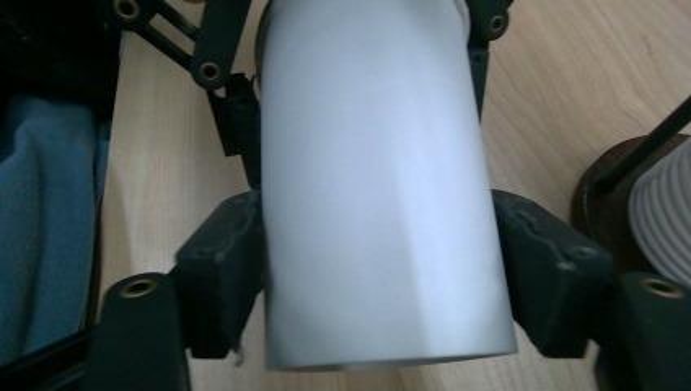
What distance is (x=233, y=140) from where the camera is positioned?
0.113m

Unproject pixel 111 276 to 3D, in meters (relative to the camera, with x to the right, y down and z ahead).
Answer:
(-0.118, 0.041, 0.178)

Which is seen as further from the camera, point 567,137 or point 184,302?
point 567,137

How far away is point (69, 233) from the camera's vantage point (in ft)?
0.551

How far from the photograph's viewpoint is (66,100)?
0.792ft

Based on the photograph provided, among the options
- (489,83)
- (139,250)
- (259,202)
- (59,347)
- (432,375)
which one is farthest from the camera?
(489,83)

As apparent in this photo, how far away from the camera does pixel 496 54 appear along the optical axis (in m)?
0.233

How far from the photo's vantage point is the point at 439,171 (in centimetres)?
7.3

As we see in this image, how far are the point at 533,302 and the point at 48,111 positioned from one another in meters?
0.273

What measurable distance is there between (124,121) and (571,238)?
0.251m

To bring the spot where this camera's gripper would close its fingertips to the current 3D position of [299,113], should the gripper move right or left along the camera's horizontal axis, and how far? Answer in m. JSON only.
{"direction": "left", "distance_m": 0.019}

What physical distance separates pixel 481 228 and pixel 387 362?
1.30 inches

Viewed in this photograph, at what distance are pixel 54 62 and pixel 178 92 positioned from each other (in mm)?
87

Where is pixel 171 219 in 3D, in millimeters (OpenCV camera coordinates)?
(-93, 13, 191)

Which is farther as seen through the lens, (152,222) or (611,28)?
(611,28)

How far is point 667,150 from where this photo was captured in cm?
17.9

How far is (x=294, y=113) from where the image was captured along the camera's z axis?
7.9 centimetres

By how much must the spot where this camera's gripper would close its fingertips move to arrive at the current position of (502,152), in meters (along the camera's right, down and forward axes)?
(0.079, -0.031, 0.085)

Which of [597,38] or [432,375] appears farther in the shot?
[597,38]

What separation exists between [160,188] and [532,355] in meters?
0.204

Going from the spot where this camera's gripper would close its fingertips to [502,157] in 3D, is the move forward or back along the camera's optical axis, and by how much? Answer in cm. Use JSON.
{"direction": "forward", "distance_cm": 8.3}

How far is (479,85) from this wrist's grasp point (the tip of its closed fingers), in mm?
62

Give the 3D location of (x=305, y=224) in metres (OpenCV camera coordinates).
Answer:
(-0.008, 0.006, 0.072)

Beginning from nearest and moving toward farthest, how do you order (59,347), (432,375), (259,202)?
1. (59,347)
2. (259,202)
3. (432,375)

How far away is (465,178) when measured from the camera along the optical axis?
76 mm

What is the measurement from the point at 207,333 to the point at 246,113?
6.4 cm

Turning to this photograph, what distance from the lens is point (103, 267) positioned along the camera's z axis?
180 millimetres
